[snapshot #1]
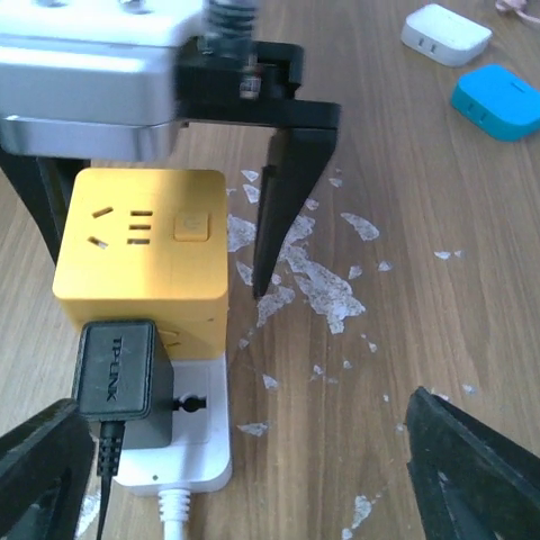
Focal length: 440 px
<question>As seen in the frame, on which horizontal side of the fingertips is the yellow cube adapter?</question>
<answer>Left.</answer>
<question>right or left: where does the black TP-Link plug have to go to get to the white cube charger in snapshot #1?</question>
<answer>Right.</answer>
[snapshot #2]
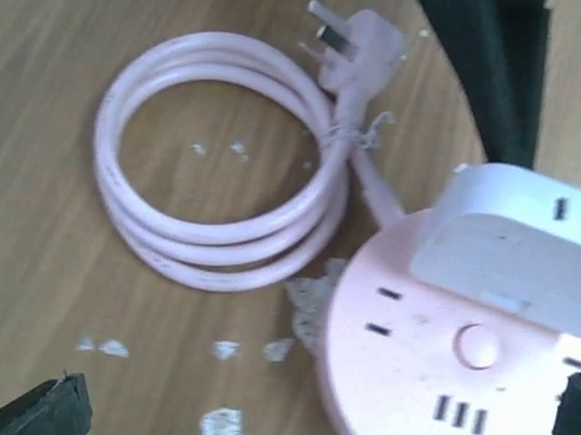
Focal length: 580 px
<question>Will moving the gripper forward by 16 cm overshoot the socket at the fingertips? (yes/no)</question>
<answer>Yes.</answer>
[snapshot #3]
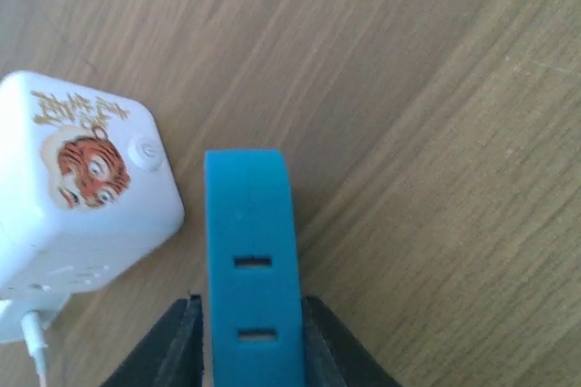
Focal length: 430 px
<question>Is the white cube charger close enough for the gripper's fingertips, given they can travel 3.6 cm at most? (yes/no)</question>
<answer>No.</answer>
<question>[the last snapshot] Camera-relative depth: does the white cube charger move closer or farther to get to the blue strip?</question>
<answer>Closer.</answer>
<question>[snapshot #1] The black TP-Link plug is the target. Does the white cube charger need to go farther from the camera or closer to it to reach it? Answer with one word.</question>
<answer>Closer.</answer>
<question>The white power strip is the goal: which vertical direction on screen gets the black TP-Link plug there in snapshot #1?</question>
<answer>Down.</answer>
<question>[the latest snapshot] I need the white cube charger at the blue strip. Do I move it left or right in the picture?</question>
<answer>Right.</answer>
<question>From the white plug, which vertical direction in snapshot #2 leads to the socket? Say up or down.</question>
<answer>Down.</answer>
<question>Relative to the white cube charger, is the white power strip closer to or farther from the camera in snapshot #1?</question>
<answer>Closer.</answer>
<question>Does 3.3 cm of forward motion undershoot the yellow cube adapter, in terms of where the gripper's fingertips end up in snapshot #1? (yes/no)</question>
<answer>Yes.</answer>
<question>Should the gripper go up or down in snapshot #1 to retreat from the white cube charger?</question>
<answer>Down.</answer>
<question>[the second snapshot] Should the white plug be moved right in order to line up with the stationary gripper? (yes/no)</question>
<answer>No.</answer>
